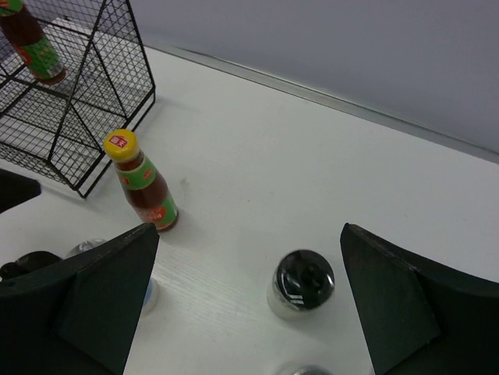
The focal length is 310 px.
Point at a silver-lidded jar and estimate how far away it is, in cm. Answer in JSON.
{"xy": [302, 283], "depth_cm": 31.3}
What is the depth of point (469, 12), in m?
0.401
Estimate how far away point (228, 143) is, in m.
0.535
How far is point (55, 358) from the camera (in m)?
0.075
